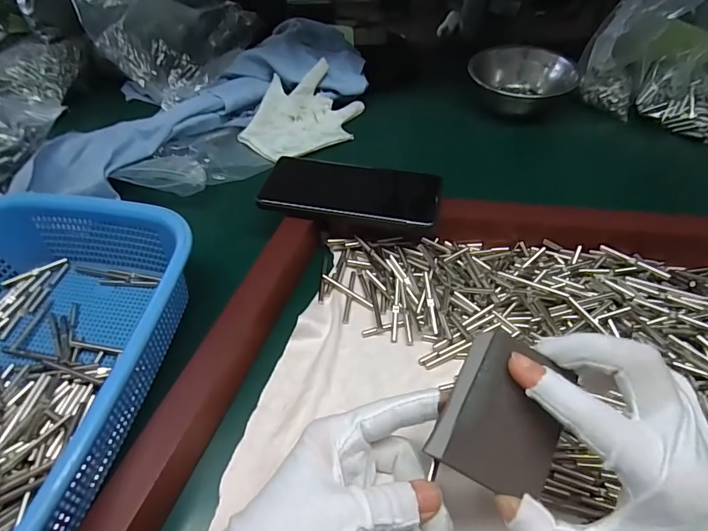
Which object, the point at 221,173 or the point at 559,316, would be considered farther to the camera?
the point at 221,173

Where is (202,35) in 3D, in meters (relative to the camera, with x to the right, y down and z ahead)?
(-0.213, -0.322, 0.586)

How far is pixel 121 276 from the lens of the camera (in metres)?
0.377

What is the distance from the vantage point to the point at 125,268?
0.377 metres

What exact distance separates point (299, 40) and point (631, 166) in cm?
45.4

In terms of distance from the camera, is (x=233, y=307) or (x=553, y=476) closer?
(x=553, y=476)

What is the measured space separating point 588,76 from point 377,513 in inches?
22.21

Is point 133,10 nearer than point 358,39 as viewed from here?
Yes

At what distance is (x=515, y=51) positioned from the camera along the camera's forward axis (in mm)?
544

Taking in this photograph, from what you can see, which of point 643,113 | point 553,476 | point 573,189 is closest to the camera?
point 553,476

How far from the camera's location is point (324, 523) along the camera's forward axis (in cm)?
17.9

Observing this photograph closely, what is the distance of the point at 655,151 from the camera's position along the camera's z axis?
0.529 meters

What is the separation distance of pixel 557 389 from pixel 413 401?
6.9cm

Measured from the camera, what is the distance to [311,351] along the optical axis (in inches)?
13.05

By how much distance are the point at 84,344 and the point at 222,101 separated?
31.9 cm

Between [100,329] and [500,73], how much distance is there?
538mm

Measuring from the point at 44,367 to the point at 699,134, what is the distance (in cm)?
68.8

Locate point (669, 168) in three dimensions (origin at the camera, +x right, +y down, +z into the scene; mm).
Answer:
(377, -116, 526)

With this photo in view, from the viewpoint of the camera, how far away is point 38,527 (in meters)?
0.191

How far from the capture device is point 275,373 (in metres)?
0.319

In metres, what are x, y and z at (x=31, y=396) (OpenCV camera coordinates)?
(-0.229, 0.093, 0.290)

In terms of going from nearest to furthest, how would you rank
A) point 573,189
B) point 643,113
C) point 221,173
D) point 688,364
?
point 688,364
point 221,173
point 643,113
point 573,189

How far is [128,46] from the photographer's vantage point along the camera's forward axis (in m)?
0.516
